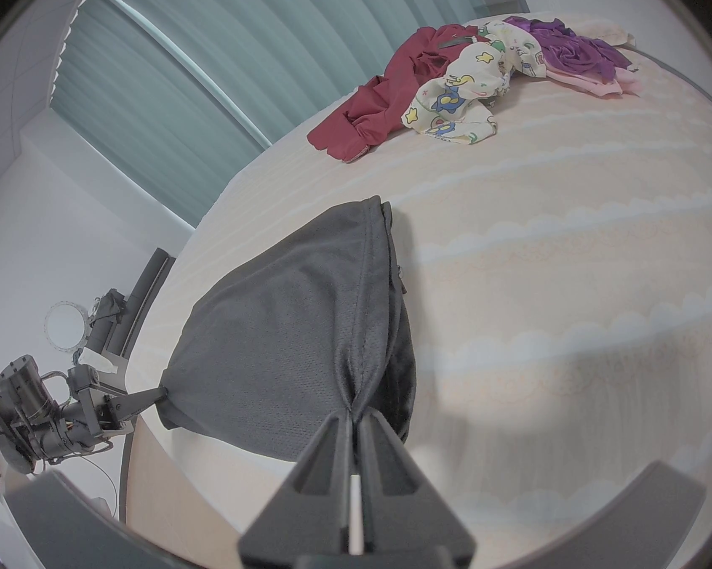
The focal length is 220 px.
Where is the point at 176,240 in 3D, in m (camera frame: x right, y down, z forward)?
(-2.029, -0.531, 2.013)

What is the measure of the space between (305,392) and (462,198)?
0.18m

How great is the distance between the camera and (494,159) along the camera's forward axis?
16.8 cm

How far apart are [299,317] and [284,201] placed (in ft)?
1.00

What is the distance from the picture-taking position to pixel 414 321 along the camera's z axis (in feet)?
0.44

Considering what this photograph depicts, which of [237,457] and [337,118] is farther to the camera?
[337,118]

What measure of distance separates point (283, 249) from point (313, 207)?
0.12 meters

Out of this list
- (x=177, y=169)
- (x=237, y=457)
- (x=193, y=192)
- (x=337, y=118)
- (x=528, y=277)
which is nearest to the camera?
(x=528, y=277)

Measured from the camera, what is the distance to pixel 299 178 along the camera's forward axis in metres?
0.42

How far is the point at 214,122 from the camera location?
4.109 ft

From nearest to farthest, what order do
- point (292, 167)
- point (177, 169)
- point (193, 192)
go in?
1. point (292, 167)
2. point (177, 169)
3. point (193, 192)

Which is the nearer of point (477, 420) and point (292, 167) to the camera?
point (477, 420)

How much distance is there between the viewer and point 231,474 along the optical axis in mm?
134

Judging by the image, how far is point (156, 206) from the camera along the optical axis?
70.77 inches

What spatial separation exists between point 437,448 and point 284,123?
1830 millimetres

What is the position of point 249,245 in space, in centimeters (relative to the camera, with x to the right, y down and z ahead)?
(-19.0, -7.1, 36.4)

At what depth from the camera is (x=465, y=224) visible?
15.0 cm

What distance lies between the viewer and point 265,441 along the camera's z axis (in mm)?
121

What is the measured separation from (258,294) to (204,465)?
0.20 m

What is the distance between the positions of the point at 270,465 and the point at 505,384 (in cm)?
16.5

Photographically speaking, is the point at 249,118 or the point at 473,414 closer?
the point at 473,414

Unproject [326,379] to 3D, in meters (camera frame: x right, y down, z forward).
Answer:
(-0.016, 0.053, 0.114)

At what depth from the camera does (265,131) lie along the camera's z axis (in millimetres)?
1357
